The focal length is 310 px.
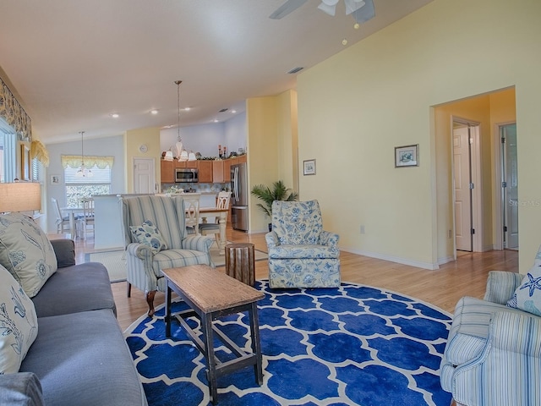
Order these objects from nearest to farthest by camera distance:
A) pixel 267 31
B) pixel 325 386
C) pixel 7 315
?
pixel 7 315
pixel 325 386
pixel 267 31

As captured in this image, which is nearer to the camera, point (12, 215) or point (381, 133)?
point (12, 215)

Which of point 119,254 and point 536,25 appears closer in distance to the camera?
point 536,25

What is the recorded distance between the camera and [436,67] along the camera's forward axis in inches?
153

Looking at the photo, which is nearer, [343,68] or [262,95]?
[343,68]

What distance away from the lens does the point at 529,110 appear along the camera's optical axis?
308 centimetres

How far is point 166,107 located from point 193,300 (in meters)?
5.53

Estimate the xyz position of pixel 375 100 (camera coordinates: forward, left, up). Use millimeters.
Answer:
(4668, -1574, 1536)

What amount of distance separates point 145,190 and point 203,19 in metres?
6.36

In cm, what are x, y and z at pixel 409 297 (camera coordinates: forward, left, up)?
(301, -134, -91)

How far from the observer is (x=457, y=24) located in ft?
11.9

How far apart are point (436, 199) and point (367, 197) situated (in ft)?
3.33

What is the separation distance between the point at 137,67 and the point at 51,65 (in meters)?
0.92

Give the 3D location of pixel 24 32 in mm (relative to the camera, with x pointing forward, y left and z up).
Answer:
(2785, 2199, 1520)

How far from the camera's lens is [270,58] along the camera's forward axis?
4.73 meters

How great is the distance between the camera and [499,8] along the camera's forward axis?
327cm

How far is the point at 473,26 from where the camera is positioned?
350 centimetres

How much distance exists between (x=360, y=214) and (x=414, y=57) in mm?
2317

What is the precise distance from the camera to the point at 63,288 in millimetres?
1894

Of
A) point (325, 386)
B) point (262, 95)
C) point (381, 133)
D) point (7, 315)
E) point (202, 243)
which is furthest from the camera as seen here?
point (262, 95)

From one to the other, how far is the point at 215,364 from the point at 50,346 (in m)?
0.76

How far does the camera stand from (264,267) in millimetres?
4254

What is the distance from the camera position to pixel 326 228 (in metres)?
5.64
